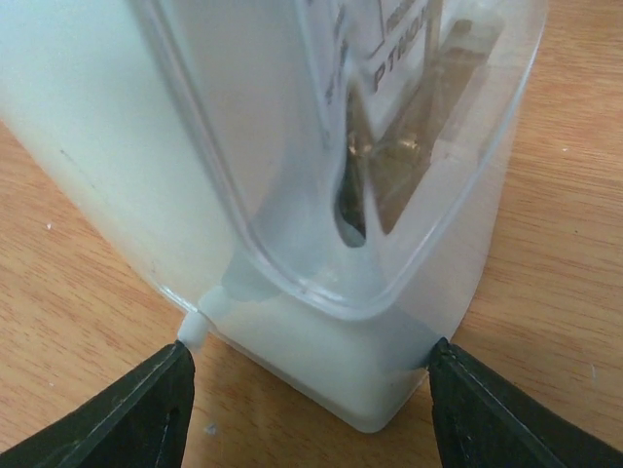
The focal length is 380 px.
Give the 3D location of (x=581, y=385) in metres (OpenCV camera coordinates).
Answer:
(0.070, 0.040, 0.097)

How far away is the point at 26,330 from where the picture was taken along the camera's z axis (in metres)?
0.124

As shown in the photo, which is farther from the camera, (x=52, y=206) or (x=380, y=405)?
(x=52, y=206)

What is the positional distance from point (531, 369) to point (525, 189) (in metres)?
0.060

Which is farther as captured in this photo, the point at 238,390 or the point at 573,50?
the point at 573,50

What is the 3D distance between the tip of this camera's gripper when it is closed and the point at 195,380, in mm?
37

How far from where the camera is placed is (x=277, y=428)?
0.101 m

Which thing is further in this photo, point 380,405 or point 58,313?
point 58,313

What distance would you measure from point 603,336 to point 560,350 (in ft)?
0.041

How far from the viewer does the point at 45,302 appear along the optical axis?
128 mm

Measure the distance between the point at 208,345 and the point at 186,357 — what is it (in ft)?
0.074

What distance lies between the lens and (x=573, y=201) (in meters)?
0.124

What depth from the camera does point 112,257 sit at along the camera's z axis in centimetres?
13.4

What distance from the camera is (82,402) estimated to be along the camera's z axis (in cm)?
11.0

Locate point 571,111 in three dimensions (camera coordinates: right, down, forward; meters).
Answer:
(0.100, -0.045, 0.144)

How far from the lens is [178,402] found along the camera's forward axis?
0.087 m

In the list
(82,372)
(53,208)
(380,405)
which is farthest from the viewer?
(53,208)

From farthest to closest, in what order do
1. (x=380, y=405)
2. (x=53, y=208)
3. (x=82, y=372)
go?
1. (x=53, y=208)
2. (x=82, y=372)
3. (x=380, y=405)

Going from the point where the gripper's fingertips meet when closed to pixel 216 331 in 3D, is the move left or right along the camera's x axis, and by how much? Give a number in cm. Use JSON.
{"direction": "left", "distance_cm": 2.8}

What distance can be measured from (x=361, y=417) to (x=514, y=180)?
0.094 meters

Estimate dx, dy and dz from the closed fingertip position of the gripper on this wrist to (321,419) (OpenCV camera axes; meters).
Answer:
(0.003, 0.016, 0.005)

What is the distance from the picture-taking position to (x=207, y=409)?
105mm

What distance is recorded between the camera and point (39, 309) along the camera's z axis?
0.417ft

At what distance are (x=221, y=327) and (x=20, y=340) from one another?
0.071 m

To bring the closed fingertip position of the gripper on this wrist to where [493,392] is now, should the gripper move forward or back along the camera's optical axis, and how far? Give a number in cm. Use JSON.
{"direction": "back", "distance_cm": 2.9}

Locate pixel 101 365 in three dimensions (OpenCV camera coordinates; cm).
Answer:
(-6.3, 4.0, 11.5)

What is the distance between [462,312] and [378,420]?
0.039 m
